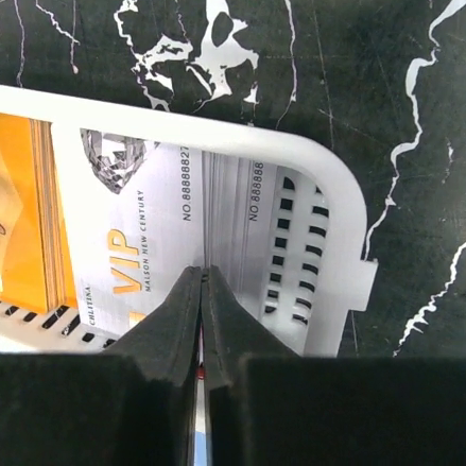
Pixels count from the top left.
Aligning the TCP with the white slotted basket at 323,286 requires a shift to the right.
